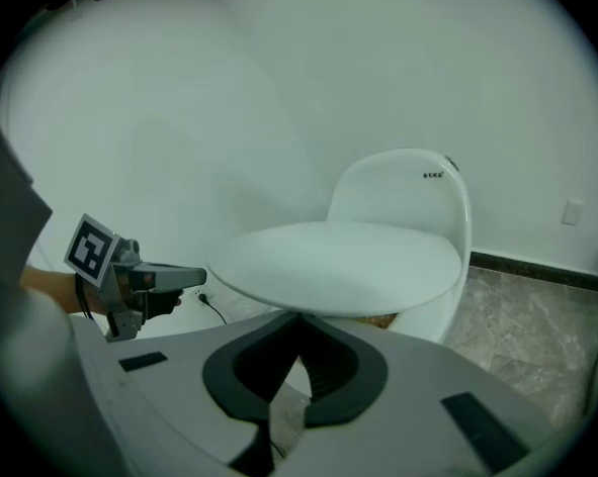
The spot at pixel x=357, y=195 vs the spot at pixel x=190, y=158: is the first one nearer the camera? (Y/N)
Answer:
Y.
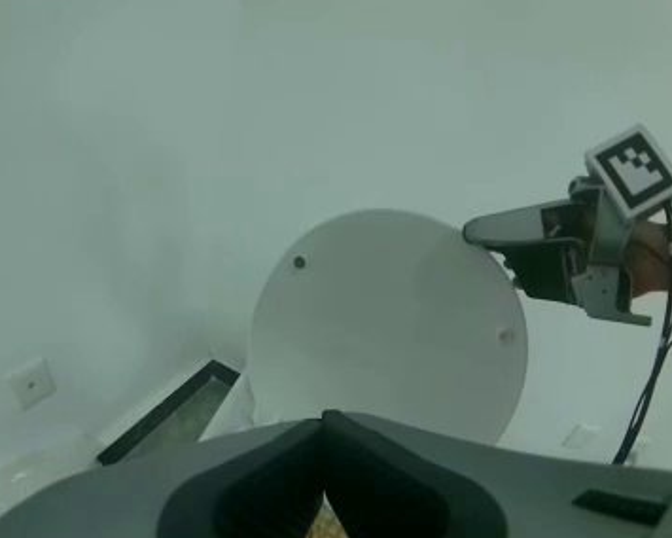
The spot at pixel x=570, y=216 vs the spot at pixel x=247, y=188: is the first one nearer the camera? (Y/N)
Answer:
Y.
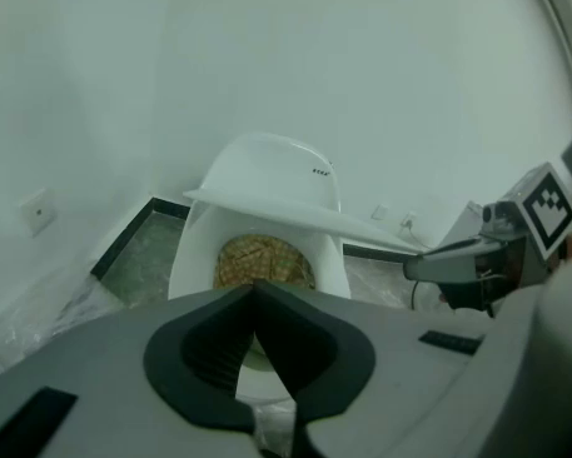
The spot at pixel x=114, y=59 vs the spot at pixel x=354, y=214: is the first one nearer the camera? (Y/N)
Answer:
Y.
